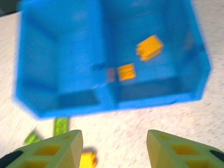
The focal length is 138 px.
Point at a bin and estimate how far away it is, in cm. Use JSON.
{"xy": [70, 52], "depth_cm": 35.3}
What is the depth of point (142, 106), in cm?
24.5
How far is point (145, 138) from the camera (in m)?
0.278
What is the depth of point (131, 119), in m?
0.291
